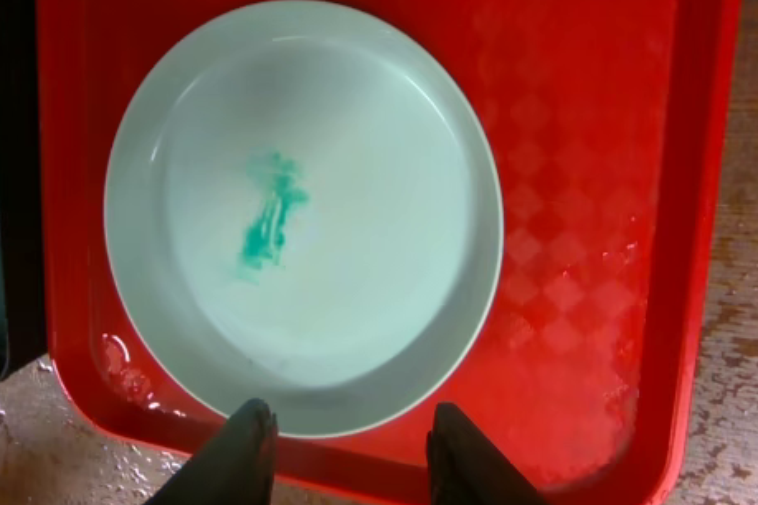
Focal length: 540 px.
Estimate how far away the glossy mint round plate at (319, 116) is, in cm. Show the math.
True span ~ 19.1 cm
Edge pixels: (303, 0), (303, 436)
Apparent span = 436 - 0 = 436 px
Depth = focal length * true span / apparent span = 540 * 19.1 / 436 = 23.7 cm
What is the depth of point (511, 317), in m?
0.22
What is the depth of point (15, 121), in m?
0.26
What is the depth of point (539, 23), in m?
0.21
